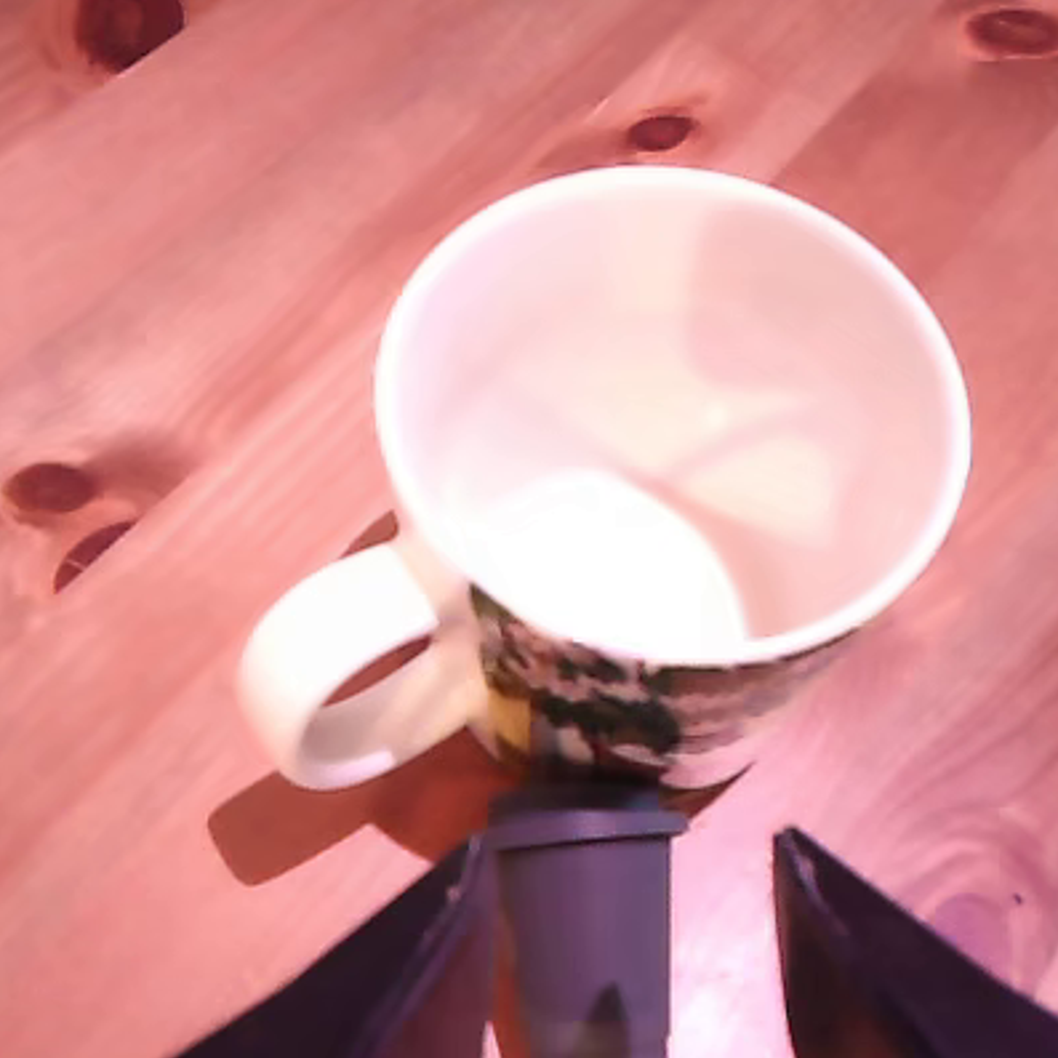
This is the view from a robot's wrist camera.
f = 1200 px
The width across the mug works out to 69 mm.
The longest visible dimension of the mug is 100 mm.
